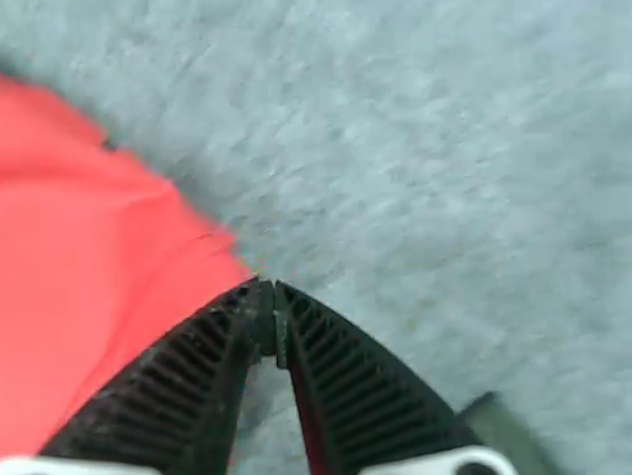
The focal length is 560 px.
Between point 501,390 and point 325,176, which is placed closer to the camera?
point 325,176

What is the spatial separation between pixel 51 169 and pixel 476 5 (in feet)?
0.449

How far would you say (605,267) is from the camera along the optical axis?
0.680 ft

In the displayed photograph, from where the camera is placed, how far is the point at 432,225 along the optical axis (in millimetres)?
190

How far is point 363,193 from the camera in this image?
183 mm

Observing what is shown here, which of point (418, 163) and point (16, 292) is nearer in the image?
point (16, 292)

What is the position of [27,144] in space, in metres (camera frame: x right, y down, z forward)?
(-0.081, -0.026, 0.156)

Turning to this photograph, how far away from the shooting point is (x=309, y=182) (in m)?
0.178

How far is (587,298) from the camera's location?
209 millimetres

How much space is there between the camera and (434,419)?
91mm

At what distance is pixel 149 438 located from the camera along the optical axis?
3.36 inches

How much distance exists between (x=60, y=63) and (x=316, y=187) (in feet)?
0.271

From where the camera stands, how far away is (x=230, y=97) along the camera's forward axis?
16.7 cm

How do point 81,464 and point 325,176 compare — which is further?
point 325,176

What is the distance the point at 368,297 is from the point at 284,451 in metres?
0.063

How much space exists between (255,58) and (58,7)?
0.055 meters

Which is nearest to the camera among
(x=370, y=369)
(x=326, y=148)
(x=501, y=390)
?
(x=370, y=369)

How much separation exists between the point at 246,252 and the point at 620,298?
0.141 metres

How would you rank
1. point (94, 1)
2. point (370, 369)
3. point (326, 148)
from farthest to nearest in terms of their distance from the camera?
point (326, 148)
point (94, 1)
point (370, 369)

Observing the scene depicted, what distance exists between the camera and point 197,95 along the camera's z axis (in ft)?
0.541

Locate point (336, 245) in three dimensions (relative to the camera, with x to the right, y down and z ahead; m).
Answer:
(0.007, 0.003, 0.186)

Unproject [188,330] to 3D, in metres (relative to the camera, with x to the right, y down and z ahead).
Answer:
(-0.025, 0.018, 0.112)

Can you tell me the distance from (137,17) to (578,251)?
0.167m
